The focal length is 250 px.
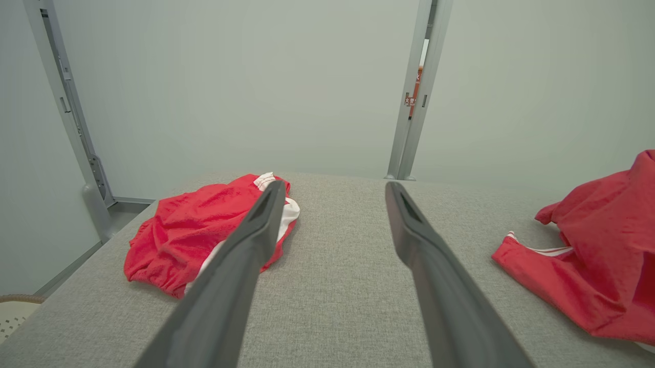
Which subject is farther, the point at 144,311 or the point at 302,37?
the point at 302,37

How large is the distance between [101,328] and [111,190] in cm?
84.6

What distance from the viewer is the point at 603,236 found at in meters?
0.238

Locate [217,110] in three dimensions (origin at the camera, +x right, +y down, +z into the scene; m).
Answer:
(-0.319, -0.192, 0.722)

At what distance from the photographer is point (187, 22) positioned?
2.053ft

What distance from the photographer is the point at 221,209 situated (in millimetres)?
278

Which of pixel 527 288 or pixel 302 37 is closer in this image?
pixel 527 288

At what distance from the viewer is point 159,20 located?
2.044 ft

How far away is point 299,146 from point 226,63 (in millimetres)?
302

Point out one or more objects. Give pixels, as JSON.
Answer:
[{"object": "low red garment", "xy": [189, 230]}]

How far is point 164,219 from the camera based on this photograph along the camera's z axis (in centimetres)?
27.7

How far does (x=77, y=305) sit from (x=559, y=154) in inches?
44.44

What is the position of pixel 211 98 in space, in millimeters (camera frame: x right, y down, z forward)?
(-331, -221, 708)

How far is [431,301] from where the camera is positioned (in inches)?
2.55

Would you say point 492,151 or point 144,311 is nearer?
point 144,311

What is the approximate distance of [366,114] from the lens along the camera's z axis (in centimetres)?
72.4

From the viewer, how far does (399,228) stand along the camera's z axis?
3.36 inches

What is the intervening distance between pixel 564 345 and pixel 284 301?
0.260 m
